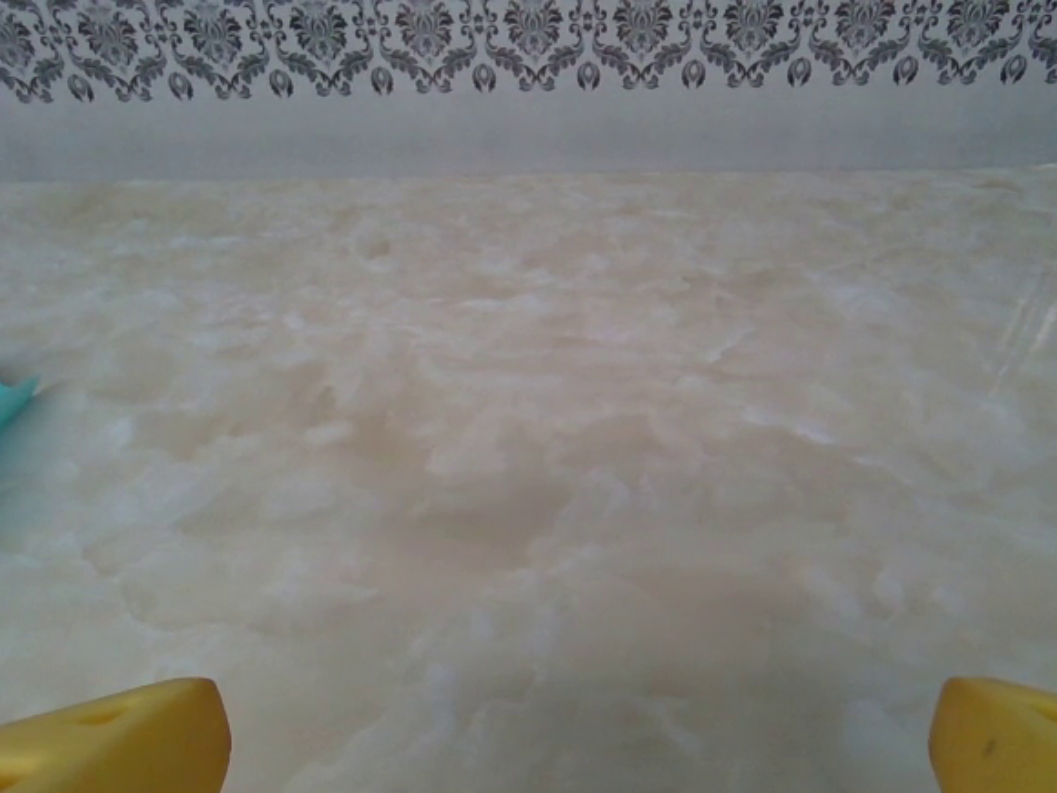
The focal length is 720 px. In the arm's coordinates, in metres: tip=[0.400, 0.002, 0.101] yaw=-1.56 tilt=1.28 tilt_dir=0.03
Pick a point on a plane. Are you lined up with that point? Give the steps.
Plane: pixel (10, 407)
Going straight down, the gripper lands: below the image
Offset right in the image ≈ -0.218 m
Offset up in the image ≈ 0.162 m
Image right, in the arm's axes = (cos(yaw), sin(yaw)) = (cos(-1.56), sin(-1.56)) = (0.011, -1.000)
Image up, in the arm's axes = (-sin(yaw), cos(yaw)) = (1.000, 0.011)
Move = offset right × image right + offset up × image up = -0.218 × (0.011, -1.000) + 0.162 × (1.000, 0.011) = (0.160, 0.220) m
Target = tip + move = (0.400, 0.002) + (0.160, 0.220) = (0.560, 0.222) m
Distance to move = √(0.160² + 0.220²) = 0.272 m
Lined up (within 0.02 m)? 0.272 ≥ 0.02, so no
